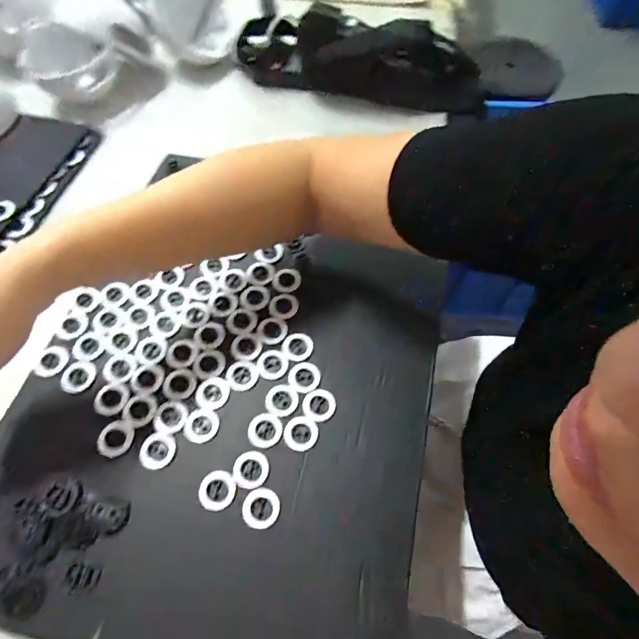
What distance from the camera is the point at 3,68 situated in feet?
1.766

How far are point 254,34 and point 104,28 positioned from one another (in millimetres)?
191

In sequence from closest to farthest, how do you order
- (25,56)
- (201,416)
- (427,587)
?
(201,416) < (427,587) < (25,56)

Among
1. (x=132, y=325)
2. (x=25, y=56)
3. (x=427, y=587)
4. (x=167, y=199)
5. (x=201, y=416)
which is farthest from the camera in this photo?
(x=25, y=56)

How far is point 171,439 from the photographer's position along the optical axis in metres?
0.335

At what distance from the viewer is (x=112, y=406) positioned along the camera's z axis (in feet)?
1.137

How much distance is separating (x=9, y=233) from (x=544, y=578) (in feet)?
2.183

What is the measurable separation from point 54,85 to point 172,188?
14.80 inches

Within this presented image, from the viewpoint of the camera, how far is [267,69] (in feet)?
1.965

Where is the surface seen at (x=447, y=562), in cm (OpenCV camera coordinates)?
(15.1, 28.8, 44.1)

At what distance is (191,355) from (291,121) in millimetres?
432

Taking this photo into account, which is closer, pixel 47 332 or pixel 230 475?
pixel 230 475

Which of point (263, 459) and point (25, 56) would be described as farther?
point (25, 56)

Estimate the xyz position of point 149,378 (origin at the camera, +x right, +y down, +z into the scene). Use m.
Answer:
(-0.155, 0.055, 0.361)

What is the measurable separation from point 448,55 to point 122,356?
579mm

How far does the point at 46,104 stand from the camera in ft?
1.736

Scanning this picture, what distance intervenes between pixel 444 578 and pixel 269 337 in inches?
13.75

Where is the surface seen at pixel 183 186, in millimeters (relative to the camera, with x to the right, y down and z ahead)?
(-103, -99, 306)

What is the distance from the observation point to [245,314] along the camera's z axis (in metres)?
0.390

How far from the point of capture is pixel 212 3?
23.62 inches

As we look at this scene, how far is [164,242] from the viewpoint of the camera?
0.321 metres

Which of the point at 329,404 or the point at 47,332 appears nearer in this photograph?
the point at 329,404

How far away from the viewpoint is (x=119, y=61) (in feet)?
1.812
